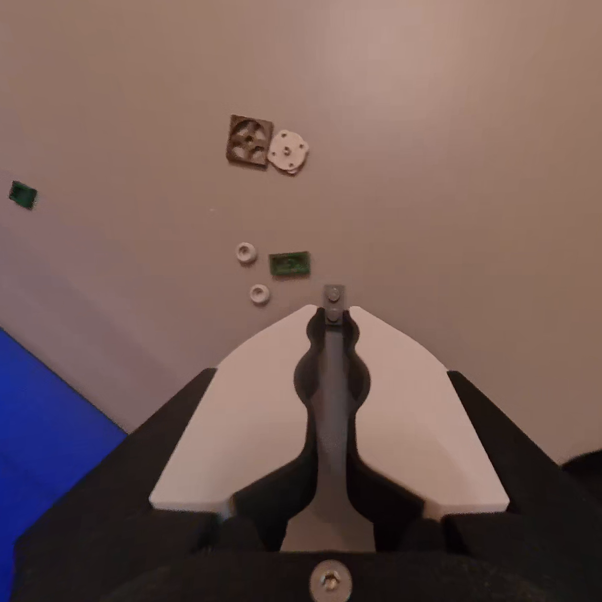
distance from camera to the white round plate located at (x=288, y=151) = 14.6 centimetres.
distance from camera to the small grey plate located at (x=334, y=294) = 14.5 centimetres.
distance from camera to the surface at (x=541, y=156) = 13.4 centimetres.
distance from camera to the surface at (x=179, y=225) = 15.9 centimetres.
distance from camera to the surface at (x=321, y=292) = 15.1 centimetres.
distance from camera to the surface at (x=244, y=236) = 15.5 centimetres.
